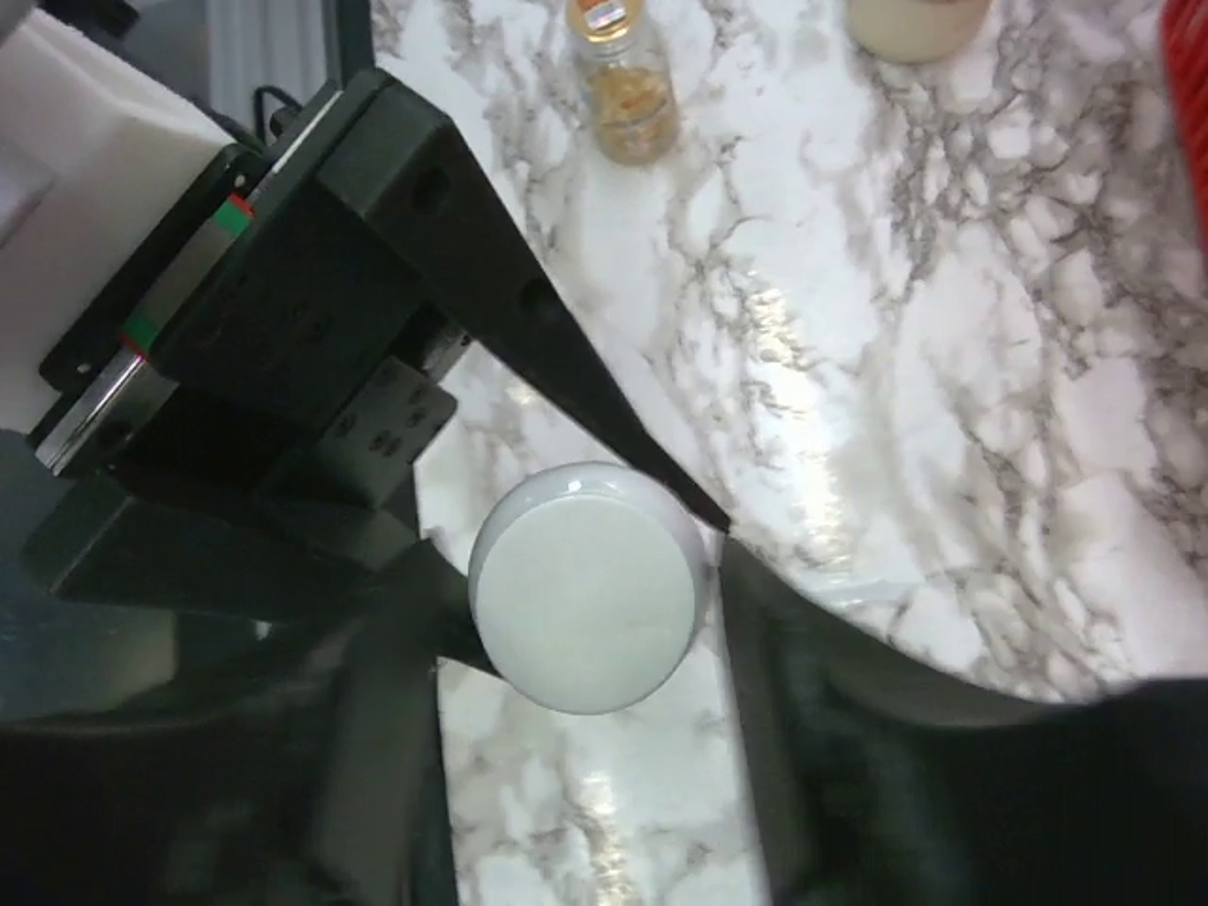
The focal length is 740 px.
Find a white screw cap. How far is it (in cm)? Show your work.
Position in the image: (586, 587)
Edges: (517, 689), (654, 484)
Size in pixels = sqrt((654 - 517)^2 + (689 - 484)^2) = 247 px
Actual size: about 4.4 cm
Distance from the camera = focal length * actual size / size in pixels = 740 * 4.4 / 247 = 13.2 cm
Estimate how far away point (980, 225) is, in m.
0.389
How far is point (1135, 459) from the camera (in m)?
0.350
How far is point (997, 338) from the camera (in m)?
0.375
